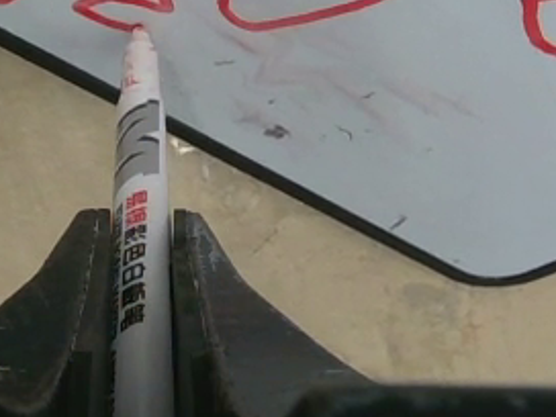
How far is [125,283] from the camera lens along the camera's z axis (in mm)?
120

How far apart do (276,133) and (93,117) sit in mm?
54

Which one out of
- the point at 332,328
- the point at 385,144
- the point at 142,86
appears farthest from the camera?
the point at 332,328

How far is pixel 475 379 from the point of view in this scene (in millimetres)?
307

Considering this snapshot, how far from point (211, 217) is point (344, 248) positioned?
47 millimetres

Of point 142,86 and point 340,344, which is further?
point 340,344

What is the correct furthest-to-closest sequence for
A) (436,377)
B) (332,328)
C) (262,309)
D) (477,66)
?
(436,377) → (332,328) → (477,66) → (262,309)

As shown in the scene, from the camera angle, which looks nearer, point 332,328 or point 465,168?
point 465,168

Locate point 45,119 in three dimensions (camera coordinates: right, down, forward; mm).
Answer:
(-67, -25, 225)

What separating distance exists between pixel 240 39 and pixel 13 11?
5.5cm

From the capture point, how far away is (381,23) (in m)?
0.19

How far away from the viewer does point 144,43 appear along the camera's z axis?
0.18 meters

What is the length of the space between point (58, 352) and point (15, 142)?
0.508 ft

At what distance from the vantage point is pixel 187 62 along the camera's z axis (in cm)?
19.8

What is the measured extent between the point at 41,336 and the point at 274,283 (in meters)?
0.18

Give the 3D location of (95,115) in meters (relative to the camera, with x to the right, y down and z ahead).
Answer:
(-0.053, -0.027, 0.229)

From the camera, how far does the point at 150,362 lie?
108 mm

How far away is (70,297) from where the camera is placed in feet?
0.32

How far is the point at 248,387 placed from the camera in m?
0.07

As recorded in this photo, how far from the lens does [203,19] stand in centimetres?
18.5

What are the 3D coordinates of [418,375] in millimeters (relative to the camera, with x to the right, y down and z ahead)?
(47, 57, 297)

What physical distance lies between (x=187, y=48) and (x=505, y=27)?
73mm

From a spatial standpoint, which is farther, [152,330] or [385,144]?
[385,144]
